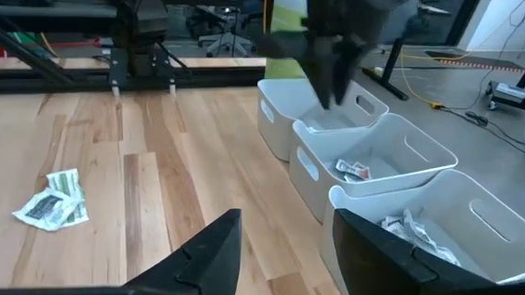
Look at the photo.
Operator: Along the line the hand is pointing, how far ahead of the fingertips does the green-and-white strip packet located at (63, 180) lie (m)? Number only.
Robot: 0.252
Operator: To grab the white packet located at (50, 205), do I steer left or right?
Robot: left
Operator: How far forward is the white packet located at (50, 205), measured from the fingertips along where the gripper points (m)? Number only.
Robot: 0.214
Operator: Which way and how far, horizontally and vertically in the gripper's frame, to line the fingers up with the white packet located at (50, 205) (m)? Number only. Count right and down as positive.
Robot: -0.259, 0.108
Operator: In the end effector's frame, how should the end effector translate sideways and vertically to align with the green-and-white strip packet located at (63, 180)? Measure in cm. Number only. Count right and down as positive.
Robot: -26.3, 9.2
